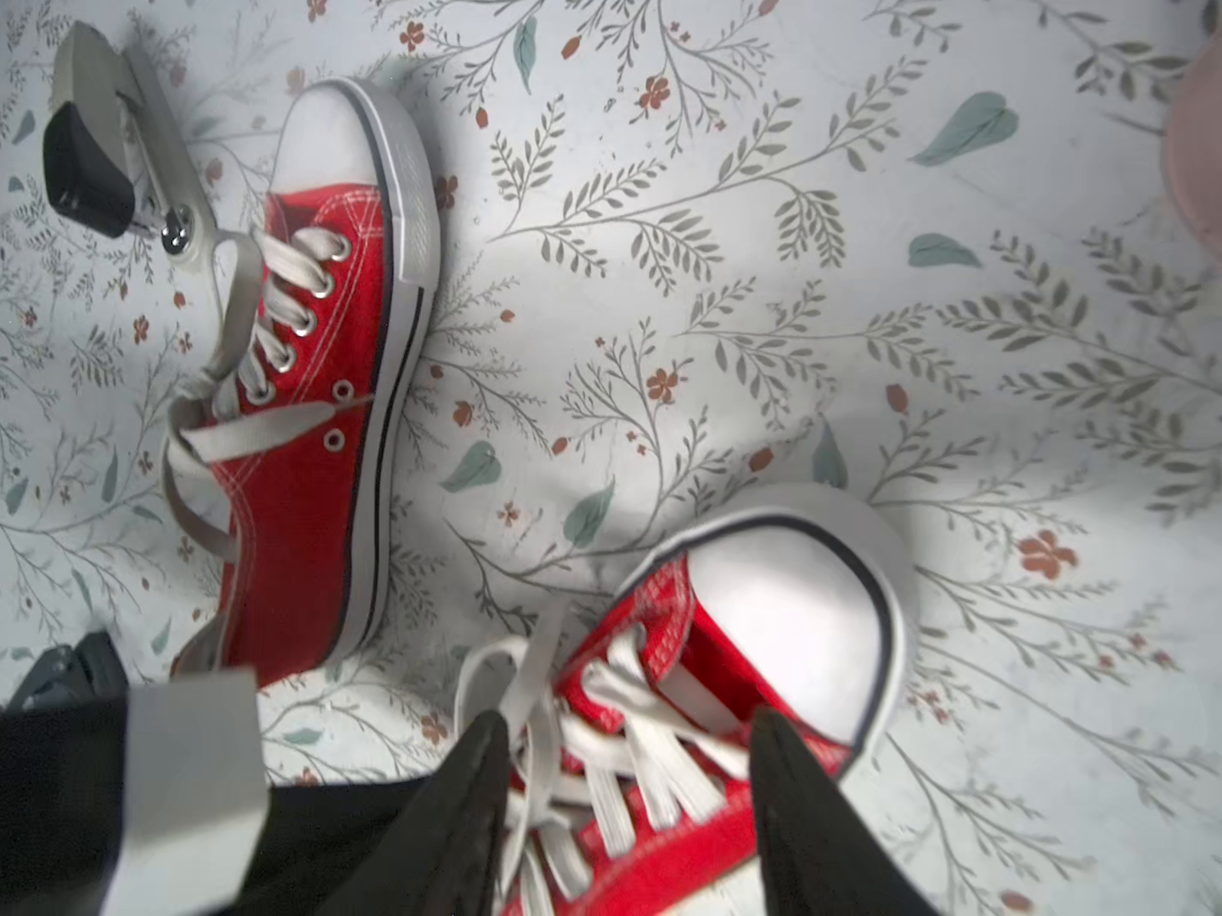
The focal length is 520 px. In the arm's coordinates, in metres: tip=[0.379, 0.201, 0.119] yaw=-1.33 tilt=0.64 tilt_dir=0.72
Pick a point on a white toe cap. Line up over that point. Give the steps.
White toe cap: pixel (789, 617)
Where the gripper would land: (703, 655)
Gap right in the picture ≈ 0.024 m
Gap up in the picture ≈ 0.012 m
Picture right, in the arm's axes = (cos(yaw), sin(yaw)) = (cos(-1.33), sin(-1.33)) = (0.238, -0.971)
Picture up, in the arm's axes = (-sin(yaw), cos(yaw)) = (0.971, 0.238)
Move = gap right × picture right + gap up × picture up = 0.024 × (0.238, -0.971) + 0.012 × (0.971, 0.238) = (0.017, -0.020) m
Goal = tip + move = (0.379, 0.201) + (0.017, -0.020) = (0.396, 0.181) m
Distance to move = √(0.017² + (-0.020)²) = 0.026 m
Lined up before the move (within 0.02 m)? 0.026 ≥ 0.02, so no
